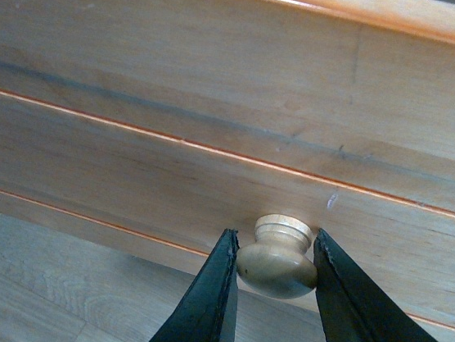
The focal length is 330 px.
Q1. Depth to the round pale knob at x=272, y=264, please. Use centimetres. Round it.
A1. About 8cm from the camera.

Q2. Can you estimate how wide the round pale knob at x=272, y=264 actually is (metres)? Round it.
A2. The round pale knob at x=272, y=264: about 0.02m.

